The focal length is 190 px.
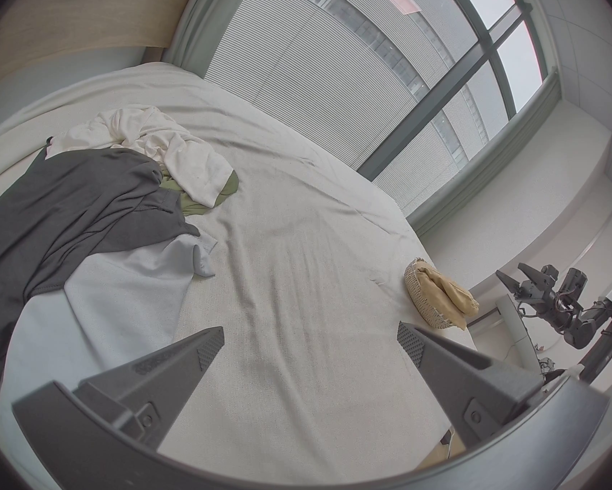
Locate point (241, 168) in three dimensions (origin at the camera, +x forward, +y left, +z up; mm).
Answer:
(416, 157, 183)

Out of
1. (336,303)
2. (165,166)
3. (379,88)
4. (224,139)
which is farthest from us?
(379,88)

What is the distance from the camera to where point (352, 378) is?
0.263 meters

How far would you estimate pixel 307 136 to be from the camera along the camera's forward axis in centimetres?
117.7

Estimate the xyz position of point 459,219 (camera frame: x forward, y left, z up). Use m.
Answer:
(1.590, -1.611, 0.244)

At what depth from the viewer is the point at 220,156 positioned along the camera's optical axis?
0.357m

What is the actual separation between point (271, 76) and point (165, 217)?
1.168 m

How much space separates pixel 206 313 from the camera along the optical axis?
205 millimetres

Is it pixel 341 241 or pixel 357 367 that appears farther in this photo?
pixel 341 241

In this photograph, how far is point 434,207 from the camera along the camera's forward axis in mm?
1551

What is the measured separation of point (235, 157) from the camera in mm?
428

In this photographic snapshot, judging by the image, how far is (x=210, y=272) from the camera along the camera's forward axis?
23.6cm

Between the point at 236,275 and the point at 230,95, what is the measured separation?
3.160ft

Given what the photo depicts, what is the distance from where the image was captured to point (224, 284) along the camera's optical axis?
0.242 metres

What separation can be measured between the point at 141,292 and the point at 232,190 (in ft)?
0.850

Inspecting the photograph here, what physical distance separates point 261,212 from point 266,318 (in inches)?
8.43

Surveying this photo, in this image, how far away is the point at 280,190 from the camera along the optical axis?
0.462 meters

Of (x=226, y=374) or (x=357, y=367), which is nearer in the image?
(x=226, y=374)

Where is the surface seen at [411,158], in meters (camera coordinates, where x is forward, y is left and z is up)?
(1.304, -0.867, 0.700)

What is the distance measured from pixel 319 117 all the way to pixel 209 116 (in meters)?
0.869

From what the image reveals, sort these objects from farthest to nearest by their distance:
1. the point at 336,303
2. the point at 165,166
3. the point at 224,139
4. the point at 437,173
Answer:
the point at 437,173 > the point at 224,139 > the point at 336,303 > the point at 165,166

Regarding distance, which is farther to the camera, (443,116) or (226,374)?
(443,116)

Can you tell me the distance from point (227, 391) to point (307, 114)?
1368mm
